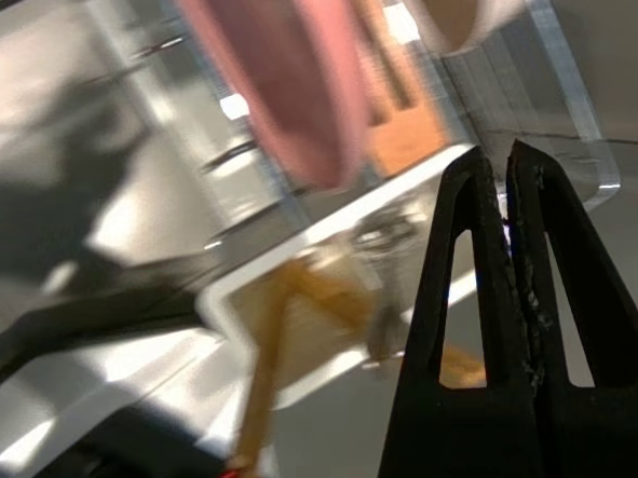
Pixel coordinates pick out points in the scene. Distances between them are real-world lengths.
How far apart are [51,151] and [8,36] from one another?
0.457 ft

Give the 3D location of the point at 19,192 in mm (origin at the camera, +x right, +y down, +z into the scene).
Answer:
(-351, -58, 924)

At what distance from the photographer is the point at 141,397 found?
28.65 inches

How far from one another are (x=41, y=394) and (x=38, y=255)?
26.8 cm

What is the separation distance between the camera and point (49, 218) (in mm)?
934

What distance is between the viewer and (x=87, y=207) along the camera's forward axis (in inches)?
36.88

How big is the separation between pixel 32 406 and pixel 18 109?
0.372 metres

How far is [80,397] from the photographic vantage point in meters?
0.718

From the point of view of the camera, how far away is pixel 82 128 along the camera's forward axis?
914 millimetres

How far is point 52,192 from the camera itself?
0.928 m

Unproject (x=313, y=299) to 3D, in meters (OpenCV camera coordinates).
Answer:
(-0.002, 0.034, 0.421)

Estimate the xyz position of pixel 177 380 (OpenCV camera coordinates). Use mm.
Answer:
(-133, 136, 732)

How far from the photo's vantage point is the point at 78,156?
36.34 inches

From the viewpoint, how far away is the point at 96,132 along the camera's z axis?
917 mm

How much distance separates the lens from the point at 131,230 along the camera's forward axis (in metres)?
0.950

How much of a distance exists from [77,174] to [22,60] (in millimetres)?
144
